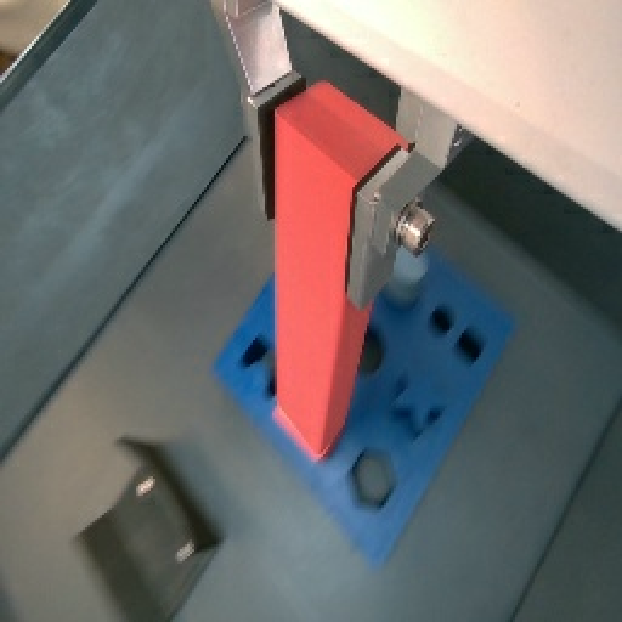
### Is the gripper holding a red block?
Yes, the gripper is holding a red block.

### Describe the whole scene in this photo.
A gripper holds a long red block between its two fingers. Below it, a blue board with variously shaped holes lies on a grey surface. A dark angled bracket sits at the lower left.

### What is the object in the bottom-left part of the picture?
A dark angled bracket

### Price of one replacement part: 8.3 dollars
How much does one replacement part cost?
One replacement part costs 8.3 dollars.

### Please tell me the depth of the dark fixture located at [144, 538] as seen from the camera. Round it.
Roughly 43 cm.

